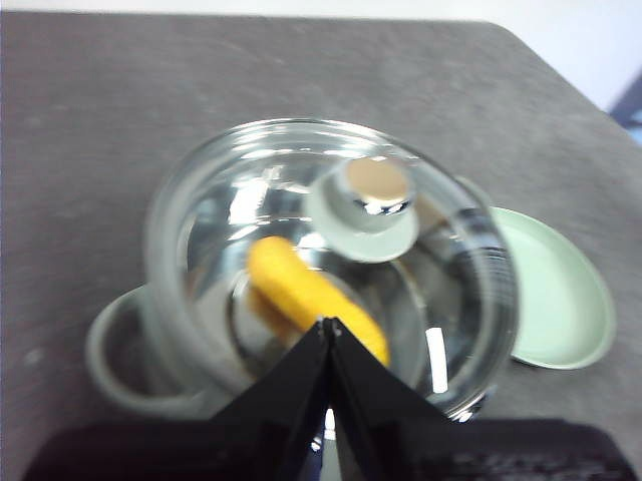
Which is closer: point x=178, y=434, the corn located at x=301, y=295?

That would be point x=178, y=434.

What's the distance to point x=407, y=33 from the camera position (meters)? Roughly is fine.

Looks like 0.85 meters.

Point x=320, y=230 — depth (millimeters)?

Estimated at 255 millimeters.

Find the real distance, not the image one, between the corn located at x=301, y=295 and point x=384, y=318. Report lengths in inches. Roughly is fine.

It comes to 3 inches.

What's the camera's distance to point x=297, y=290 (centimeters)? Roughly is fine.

31 centimeters.

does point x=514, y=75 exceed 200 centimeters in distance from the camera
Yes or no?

No.

